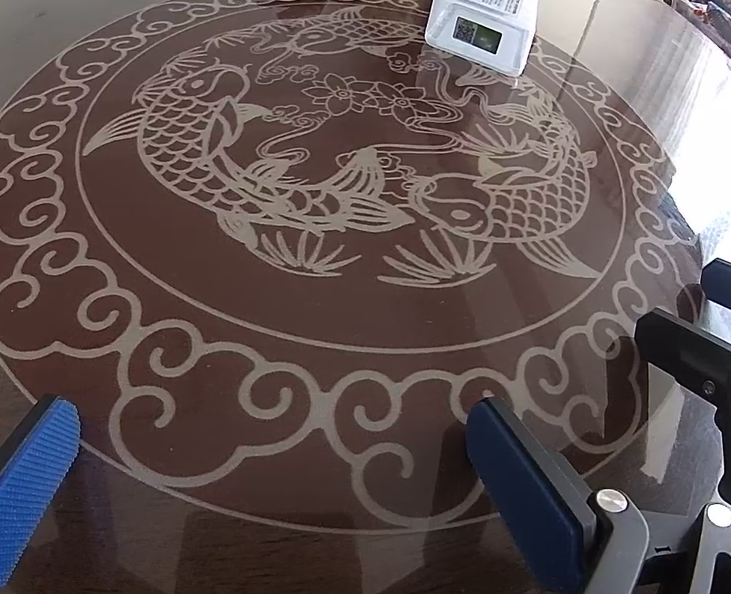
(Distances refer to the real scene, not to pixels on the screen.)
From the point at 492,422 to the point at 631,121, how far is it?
23.4cm

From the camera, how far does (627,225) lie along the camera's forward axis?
0.597 ft

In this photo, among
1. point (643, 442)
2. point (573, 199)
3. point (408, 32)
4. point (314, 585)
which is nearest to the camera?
point (314, 585)

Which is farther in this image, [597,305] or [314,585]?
[597,305]

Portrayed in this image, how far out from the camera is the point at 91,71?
0.602 ft

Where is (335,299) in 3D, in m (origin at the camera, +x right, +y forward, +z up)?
(-0.009, 0.137, -0.001)

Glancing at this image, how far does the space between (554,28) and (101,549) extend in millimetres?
408

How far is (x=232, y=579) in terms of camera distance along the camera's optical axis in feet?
0.300

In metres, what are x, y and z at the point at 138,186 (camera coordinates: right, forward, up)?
(-0.081, 0.147, 0.040)

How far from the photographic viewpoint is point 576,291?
0.510 feet

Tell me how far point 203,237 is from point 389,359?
0.070 metres

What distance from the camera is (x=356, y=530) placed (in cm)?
10.3

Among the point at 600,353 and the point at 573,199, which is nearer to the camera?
the point at 600,353

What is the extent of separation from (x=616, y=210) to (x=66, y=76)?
27.6 cm

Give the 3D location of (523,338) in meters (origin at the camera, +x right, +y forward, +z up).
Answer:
(0.051, 0.141, -0.013)

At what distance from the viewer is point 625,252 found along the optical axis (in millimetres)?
172

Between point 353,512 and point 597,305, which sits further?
point 597,305

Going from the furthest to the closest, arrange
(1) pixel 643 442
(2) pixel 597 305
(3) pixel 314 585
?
(2) pixel 597 305
(1) pixel 643 442
(3) pixel 314 585

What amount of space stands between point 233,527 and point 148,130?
0.152m

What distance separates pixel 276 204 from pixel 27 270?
8.9cm

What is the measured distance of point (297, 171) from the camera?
162 millimetres

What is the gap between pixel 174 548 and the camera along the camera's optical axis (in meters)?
0.092

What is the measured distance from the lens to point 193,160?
0.158 m
